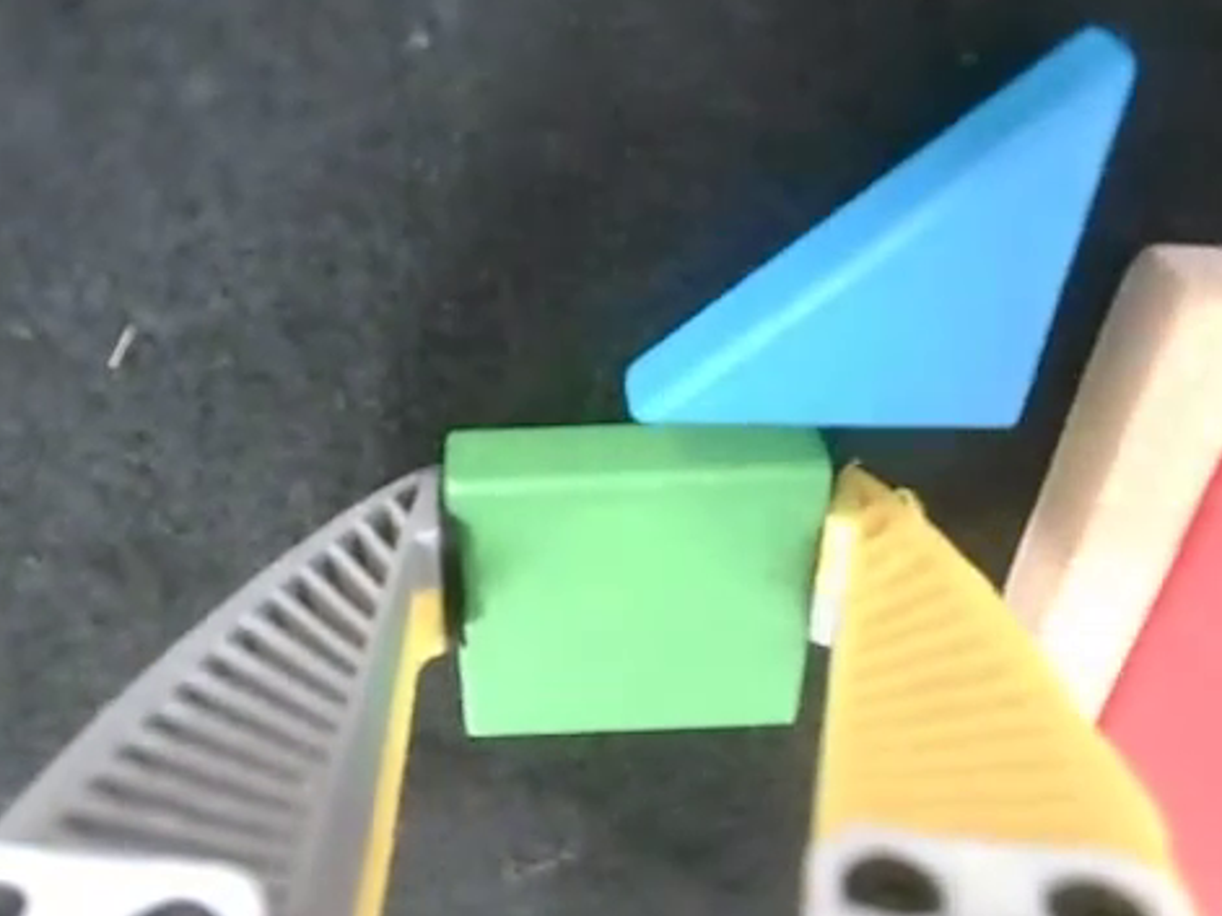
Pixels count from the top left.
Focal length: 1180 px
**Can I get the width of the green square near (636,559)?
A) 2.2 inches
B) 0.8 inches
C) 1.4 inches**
C)

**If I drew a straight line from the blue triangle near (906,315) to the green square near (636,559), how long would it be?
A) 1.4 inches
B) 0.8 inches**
A)

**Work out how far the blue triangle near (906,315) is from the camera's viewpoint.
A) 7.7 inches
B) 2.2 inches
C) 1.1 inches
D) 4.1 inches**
D)

